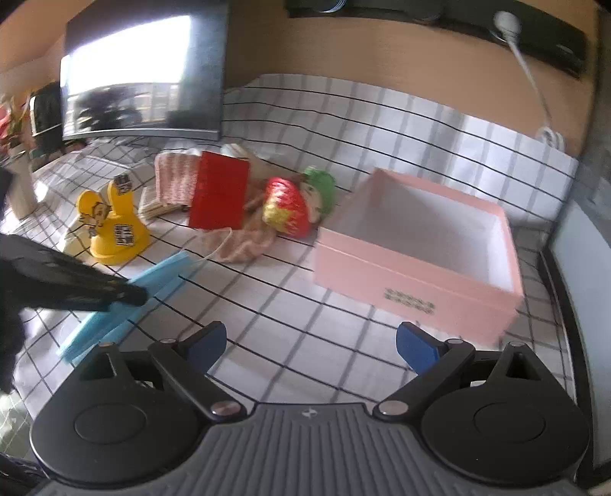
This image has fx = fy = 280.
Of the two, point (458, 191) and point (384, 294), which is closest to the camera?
Point (384, 294).

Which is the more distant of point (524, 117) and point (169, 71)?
Point (169, 71).

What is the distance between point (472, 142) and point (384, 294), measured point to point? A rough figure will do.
11 inches.

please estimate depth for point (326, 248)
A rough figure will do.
10 inches.

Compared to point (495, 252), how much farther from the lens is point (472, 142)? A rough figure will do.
2 inches.

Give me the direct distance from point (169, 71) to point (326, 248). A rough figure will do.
17 inches.

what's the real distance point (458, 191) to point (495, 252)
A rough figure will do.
4 inches.

